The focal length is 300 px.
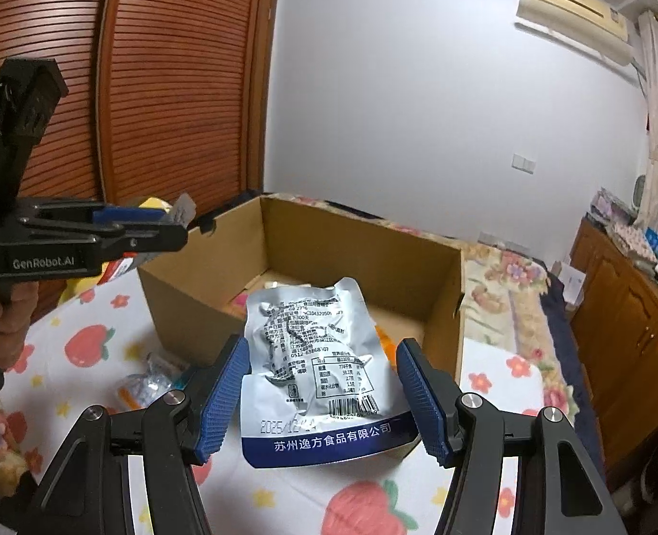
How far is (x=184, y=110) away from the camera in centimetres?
85.0

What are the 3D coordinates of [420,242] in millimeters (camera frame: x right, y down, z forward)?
(119, -32, 370)

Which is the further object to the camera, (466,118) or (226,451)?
(466,118)

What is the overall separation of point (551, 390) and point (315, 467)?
2.405ft

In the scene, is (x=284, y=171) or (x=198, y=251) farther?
(x=284, y=171)

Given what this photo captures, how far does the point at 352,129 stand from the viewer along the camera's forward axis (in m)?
1.963

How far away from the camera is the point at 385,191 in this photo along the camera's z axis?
2.091m

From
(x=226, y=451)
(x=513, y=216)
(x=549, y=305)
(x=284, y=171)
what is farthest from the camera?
(x=284, y=171)

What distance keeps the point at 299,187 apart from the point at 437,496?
7.713 ft

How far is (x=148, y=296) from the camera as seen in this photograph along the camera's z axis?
26.4 cm

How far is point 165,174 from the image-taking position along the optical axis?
87.6 cm

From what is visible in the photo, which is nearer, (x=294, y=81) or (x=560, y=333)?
(x=560, y=333)

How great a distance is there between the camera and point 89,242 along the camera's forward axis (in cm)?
10.2

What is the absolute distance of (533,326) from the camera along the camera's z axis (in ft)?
2.722

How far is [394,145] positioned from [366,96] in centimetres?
39.9

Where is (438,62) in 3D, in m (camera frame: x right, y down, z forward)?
(0.729, -1.336, 1.495)

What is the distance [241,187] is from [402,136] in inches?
46.53

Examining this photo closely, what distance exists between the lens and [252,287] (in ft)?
1.441

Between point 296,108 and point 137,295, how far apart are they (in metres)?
2.081

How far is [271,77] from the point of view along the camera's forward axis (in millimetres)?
1967

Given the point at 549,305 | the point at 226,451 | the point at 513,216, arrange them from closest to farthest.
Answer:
the point at 226,451
the point at 549,305
the point at 513,216

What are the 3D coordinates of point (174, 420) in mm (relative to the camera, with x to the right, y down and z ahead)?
(-41, 41, 62)

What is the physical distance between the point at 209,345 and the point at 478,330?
2.665 feet
